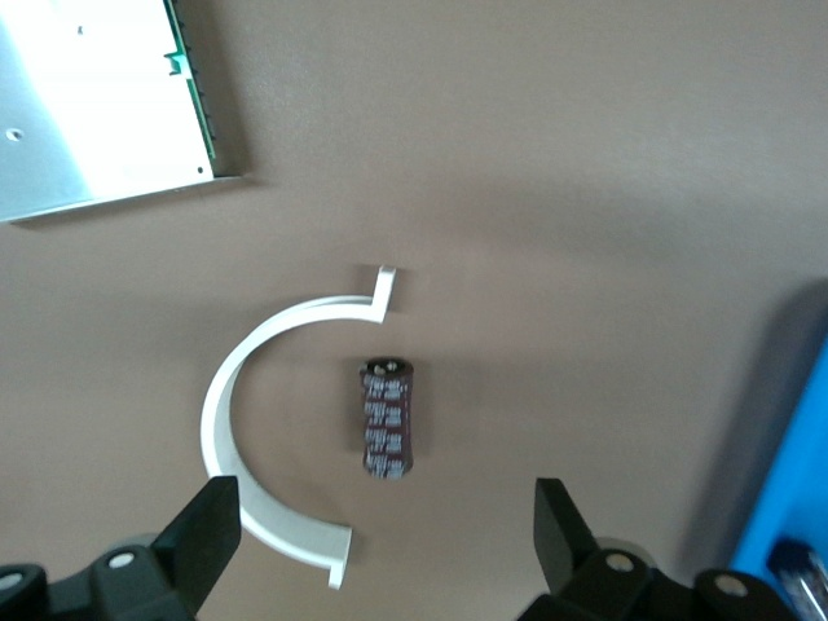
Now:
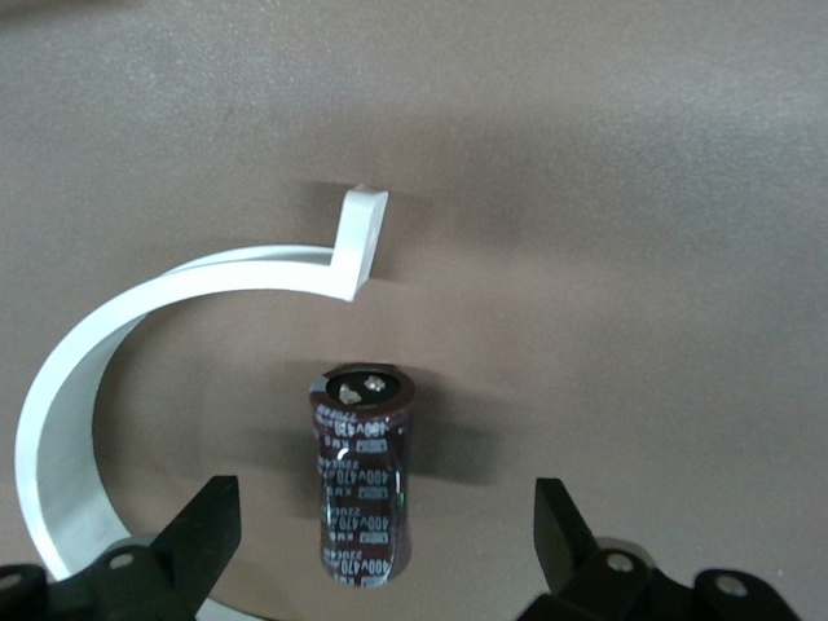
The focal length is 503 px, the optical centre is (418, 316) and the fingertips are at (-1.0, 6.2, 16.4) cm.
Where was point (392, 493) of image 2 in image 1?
[403, 420]
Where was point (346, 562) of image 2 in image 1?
[379, 462]
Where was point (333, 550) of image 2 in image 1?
[371, 456]
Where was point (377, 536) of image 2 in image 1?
[395, 445]
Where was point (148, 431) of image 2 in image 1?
[263, 399]
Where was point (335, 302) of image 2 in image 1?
[373, 323]
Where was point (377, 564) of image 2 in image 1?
[396, 463]
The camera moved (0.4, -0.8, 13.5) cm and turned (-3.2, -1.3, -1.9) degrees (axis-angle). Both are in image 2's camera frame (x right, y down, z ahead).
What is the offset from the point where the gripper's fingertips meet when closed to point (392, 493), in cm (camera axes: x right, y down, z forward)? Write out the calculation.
Match in image 1: (403, 420)
Lens distortion: small
Without the rotation = (403, 420) rotated by (3.2, 1.3, 1.9) degrees = (412, 391)
Shift in y = 391 − 493 = -102 px
Pixels from centre = 391 − 316 = 75 px
Depth = (focal length × move down − pixels from centre × move ahead) / shift = (503 × (-0.8) − 75 × 13.5) / (-102) = (-402.4 − 1012.5) / (-102) = -1414.9 / (-102) = 13.9 cm
Right of the camera = (x − centre x) × depth / focal length = (392 − 418) × 13.9 / 503 = -0.7 cm
Down from the camera = (y − centre y) × depth / focal length = (493 − 316) × 13.9 / 503 = 4.9 cm
From the fingertips = (right, down, depth) − fingertips = (-0.7, 4.9, 13.9) − (-1.0, 6.2, 16.4) = (0.3, -1.3, -2.5) cm
If I closed now, would that point be between the fingertips? maybe
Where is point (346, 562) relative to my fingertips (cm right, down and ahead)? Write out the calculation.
Match in image 1: (379, 462)
Lens distortion: small
Without the rotation = (379, 462) rotated by (3.2, 1.3, 1.9) degrees = (387, 431)
Shift in y = 431 − 562 = -131 px
Pixels from centre = 431 − 316 = 115 px
Depth = (focal length × move down − pixels from centre × move ahead) / shift = (503 × (-0.8) − 115 × 13.5) / (-131) = (-402.4 − 1552.5) / (-131) = -1954.9 / (-131) = 14.9 cm
Right of the camera = (x − centre x) × depth / focal length = (346 − 418) × 14.9 / 503 = -2.1 cm
Down from the camera = (y − centre y) × depth / focal length = (562 − 316) × 14.9 / 503 = 7.3 cm
From the fingertips = (right, down, depth) − fingertips = (-2.1, 7.3, 14.9) − (-1.0, 6.2, 16.4) = (-1.1, 1.1, -1.5) cm
If I closed now, would that point be between the fingertips? yes
